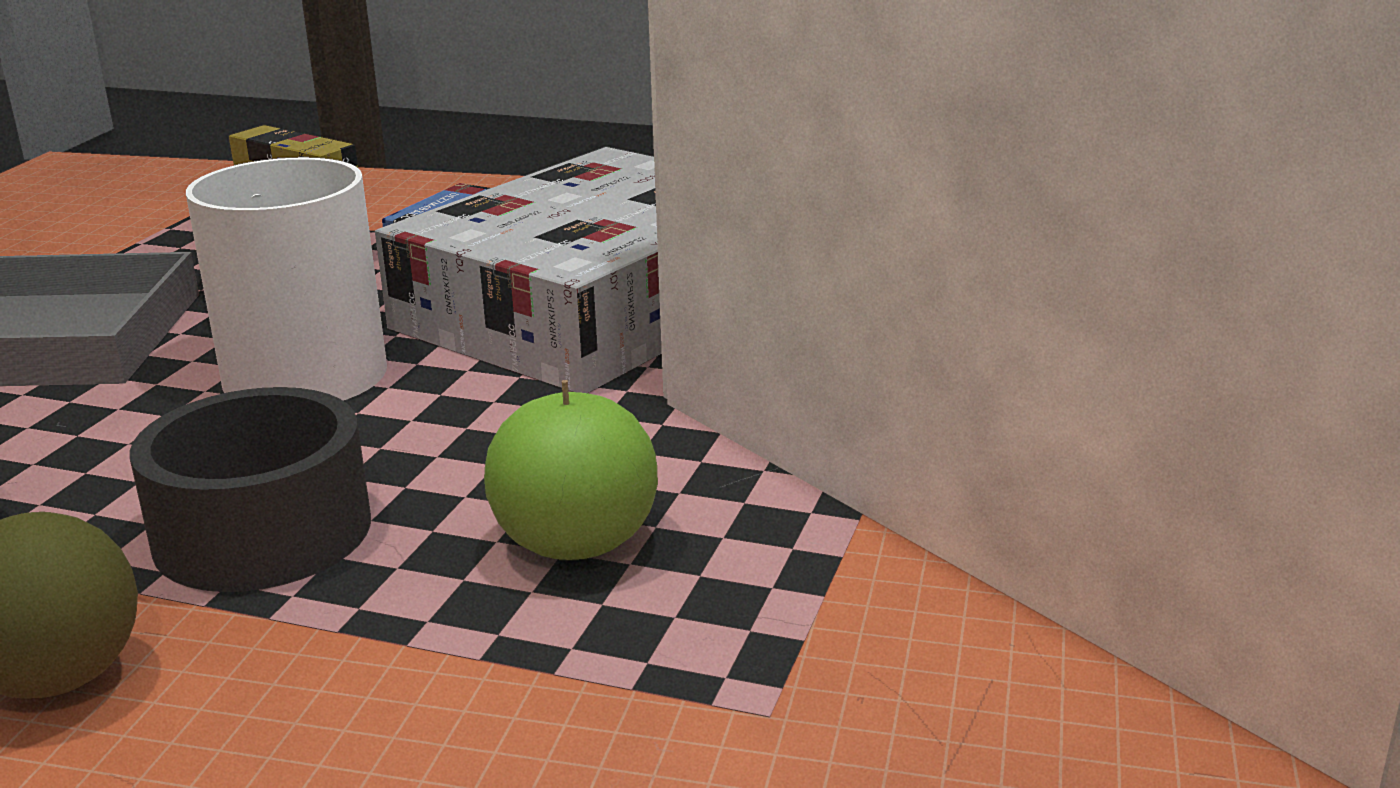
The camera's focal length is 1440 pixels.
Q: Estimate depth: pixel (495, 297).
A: 754mm
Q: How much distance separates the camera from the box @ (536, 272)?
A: 732mm
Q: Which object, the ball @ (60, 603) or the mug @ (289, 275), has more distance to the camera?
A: The mug
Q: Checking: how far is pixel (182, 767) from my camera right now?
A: 488mm
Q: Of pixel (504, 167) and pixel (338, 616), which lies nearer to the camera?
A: Pixel (338, 616)
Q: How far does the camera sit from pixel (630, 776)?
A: 479mm
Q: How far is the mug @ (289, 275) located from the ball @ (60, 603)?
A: 247mm
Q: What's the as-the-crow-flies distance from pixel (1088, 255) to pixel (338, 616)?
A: 316mm
